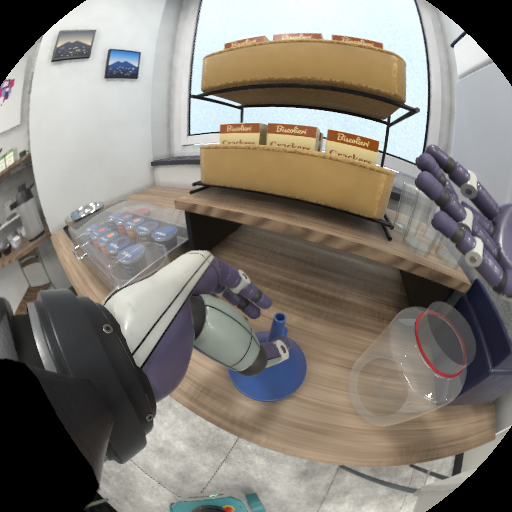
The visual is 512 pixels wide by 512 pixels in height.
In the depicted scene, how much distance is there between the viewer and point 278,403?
0.189 metres

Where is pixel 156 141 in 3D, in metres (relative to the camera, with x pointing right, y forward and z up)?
(-0.719, 1.024, 0.827)

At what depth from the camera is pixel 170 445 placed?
0.538 m

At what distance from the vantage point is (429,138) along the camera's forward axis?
1.557 ft

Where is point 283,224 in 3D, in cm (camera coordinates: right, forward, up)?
(4.0, 26.2, 4.5)

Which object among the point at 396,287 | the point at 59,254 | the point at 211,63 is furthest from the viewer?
the point at 59,254

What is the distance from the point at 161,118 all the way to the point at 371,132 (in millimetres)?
1352

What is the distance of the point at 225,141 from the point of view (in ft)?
0.998

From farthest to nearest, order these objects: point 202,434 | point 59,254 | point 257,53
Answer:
point 202,434, point 59,254, point 257,53

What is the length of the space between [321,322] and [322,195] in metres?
0.216

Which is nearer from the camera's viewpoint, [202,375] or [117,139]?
[202,375]

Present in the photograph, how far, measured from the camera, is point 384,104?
0.556 feet

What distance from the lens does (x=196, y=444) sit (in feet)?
1.895

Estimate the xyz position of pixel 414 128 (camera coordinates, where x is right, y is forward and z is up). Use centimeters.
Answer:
(77.3, 50.7, 62.2)

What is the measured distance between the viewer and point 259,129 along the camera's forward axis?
26.9cm

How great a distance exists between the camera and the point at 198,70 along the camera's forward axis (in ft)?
2.447

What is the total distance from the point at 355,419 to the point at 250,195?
0.427m

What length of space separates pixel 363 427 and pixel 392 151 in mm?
1039

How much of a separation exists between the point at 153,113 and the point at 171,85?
0.289 metres

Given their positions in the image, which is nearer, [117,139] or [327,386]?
[327,386]

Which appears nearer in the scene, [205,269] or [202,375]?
[205,269]

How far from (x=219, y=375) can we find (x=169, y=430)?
987 millimetres

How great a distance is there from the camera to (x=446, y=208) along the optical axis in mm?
69
